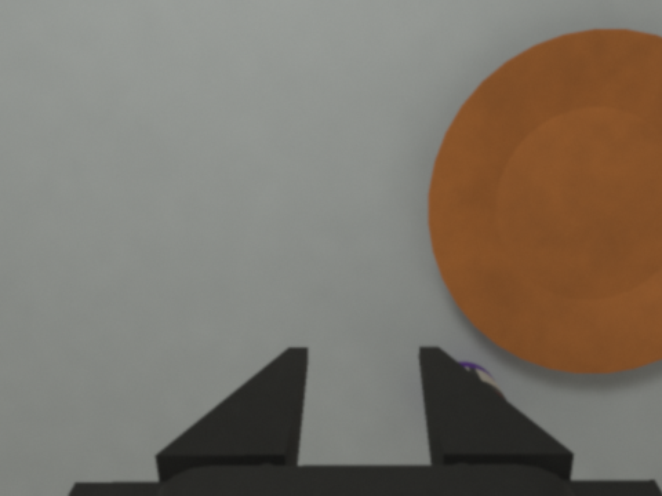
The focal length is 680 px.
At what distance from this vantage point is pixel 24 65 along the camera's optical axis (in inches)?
21.22

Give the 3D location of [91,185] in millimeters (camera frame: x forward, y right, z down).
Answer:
(551, -191, -50)

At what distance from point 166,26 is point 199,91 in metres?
0.055

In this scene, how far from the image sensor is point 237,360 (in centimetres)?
56.9

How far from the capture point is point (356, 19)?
0.526 m

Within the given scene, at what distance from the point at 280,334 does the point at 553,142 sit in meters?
0.270

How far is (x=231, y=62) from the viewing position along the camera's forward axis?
0.534 metres

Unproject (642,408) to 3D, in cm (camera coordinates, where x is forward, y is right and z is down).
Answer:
(56.4, 26.3, 13.6)

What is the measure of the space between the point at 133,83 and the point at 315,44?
146 mm

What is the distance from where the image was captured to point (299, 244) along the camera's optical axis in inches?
21.77

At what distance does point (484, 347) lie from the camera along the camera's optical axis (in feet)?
1.840

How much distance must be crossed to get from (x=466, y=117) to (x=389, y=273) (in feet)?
0.455

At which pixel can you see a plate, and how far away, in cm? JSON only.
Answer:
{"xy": [600, 201], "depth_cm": 53.6}

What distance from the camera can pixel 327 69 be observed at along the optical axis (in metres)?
0.532

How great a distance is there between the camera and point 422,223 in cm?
54.7
